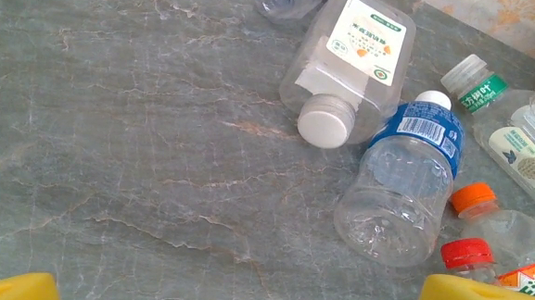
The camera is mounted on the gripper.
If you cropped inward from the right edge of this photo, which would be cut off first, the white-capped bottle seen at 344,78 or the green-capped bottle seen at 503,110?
the green-capped bottle
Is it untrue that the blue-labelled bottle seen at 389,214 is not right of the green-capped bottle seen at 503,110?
no
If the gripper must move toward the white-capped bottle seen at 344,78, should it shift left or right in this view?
right
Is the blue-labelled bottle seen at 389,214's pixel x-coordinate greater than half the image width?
yes
